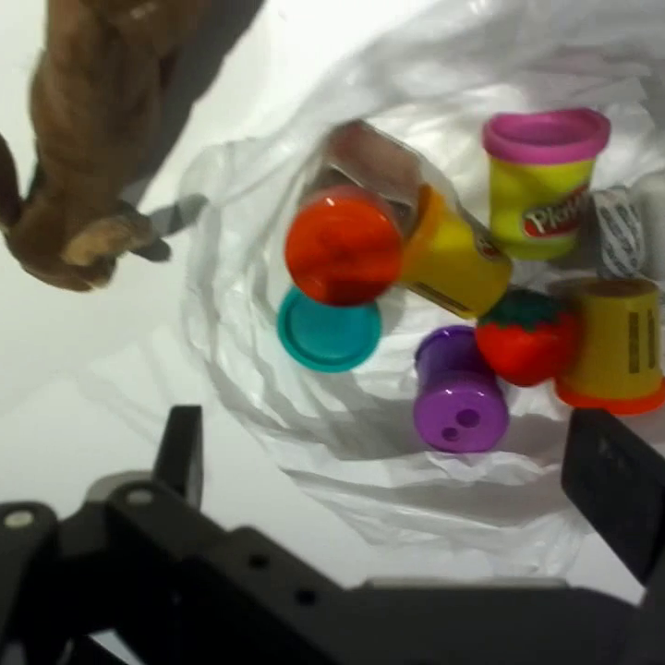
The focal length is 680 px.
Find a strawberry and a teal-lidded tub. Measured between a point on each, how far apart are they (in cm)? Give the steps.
Strawberry: pixel (527, 342), depth ~ 31.7 cm
Teal-lidded tub: pixel (331, 330), depth ~ 33.3 cm
Difference in the image plane ~ 9.0 cm
Depth difference = 33.3 - 31.7 = 1.6 cm
Total distance = sqrt(difference in the image plane**2 + depth difference**2) = sqrt(9.0**2 + 1.6**2) = 9.1 cm
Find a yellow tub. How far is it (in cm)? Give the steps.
Location: (459, 259)
Edge pixels: (418, 294), (475, 228)
Span in pixels = sqrt((475 - 418)**2 + (294 - 228)**2) = 87 px
Real span ~ 4.0 cm
Depth = focal length * real span / span in pixels = 680 * 4.0 / 87 = 31.3 cm
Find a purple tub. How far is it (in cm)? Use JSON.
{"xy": [459, 397], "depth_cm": 33.0}
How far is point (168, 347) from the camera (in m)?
0.425
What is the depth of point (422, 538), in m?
0.332
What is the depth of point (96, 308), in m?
0.422
